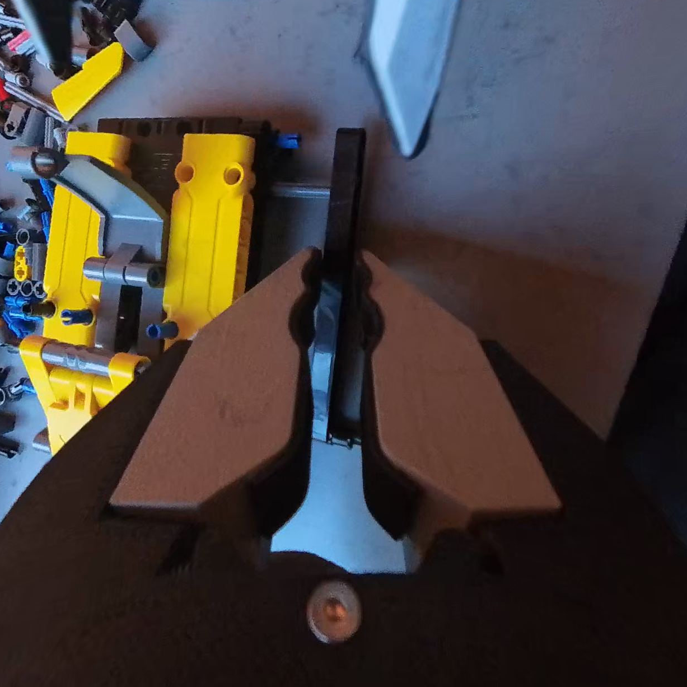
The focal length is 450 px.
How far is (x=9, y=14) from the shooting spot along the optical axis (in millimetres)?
183

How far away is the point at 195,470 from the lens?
7.1cm

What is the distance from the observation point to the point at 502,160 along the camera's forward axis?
0.136m

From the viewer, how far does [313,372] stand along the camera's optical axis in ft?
0.489

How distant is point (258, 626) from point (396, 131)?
9.3cm

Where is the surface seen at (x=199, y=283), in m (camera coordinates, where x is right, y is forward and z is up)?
(-0.044, 0.134, 0.020)

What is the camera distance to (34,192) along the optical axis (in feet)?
0.608

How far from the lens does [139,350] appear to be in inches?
5.62

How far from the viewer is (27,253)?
188mm

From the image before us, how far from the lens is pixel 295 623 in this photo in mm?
53

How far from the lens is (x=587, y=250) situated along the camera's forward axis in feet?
0.432

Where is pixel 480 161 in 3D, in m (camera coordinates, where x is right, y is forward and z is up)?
(0.044, 0.138, 0.059)

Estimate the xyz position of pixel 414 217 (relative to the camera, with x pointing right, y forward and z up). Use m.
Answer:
(0.024, 0.145, 0.043)
